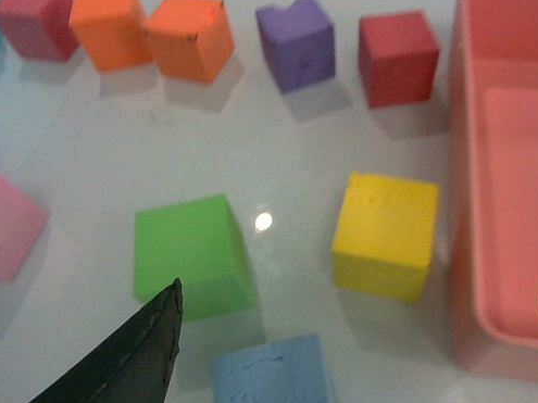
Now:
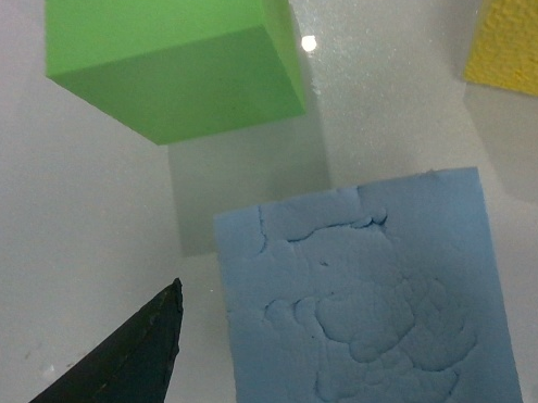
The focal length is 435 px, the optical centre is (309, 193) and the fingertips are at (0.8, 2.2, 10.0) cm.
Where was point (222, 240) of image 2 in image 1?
[213, 369]
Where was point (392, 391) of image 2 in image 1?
out of view
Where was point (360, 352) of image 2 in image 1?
out of view
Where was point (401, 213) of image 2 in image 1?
[288, 353]
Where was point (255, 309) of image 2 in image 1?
[227, 399]
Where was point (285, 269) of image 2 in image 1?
[240, 381]
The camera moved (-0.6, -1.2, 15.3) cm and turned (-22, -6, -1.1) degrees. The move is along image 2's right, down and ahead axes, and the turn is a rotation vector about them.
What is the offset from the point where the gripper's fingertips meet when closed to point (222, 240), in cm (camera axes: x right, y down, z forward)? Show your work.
Same point in image 1: (213, 369)
Lens distortion: small
Without the rotation = (213, 369) rotated by (22, 6, 1.1) degrees = (264, 190)
Disparity in y = 190 - 240 = -50 px
Pixels from centre = 190 - 193 = -3 px
Depth = (focal length * move down - pixels from centre * move ahead) / disparity = (435 * (-1.2) - (-3) * 15.3) / (-50) = (-522 - (-45.9)) / (-50) = -476.1 / (-50) = 9.5 cm
Right of the camera = (x - centre x) * depth / focal length = (222 - 309) * 9.5 / 435 = -1.9 cm
Down from the camera = (y - centre y) * depth / focal length = (240 - 193) * 9.5 / 435 = 1.0 cm
From the fingertips = (right, down, depth) - fingertips = (-1.9, 1.0, 9.5) - (0.8, 2.2, 10.0) = (-2.7, -1.2, -0.5) cm
Is that point where the fingertips would close? maybe
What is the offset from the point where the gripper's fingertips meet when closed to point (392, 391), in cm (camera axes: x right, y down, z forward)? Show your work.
Same point in image 1: out of view, so can't triangulate
Depth ≈ 8.8 cm
Right of the camera = (x - centre x) * depth / focal length = (392 - 309) * 8.8 / 435 = 1.7 cm
Down from the camera = (y - centre y) * depth / focal length = (391 - 193) * 8.8 / 435 = 4.0 cm
From the fingertips = (right, down, depth) - fingertips = (1.7, 4.0, 8.8) - (0.8, 2.2, 10.0) = (0.9, 1.8, -1.2) cm
Is that point where the fingertips would close? yes
